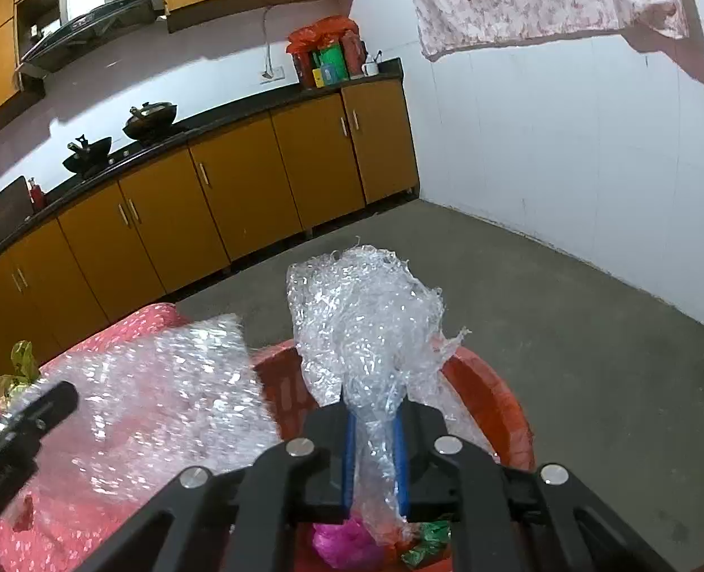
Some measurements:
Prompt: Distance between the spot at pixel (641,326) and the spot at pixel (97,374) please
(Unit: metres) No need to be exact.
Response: About 1.24 m.

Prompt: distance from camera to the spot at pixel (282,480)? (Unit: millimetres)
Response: About 64 mm.

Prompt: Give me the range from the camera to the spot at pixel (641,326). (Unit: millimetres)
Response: About 799 mm.

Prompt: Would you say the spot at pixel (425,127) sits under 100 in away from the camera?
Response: Yes.

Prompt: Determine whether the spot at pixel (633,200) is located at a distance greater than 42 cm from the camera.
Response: Yes.

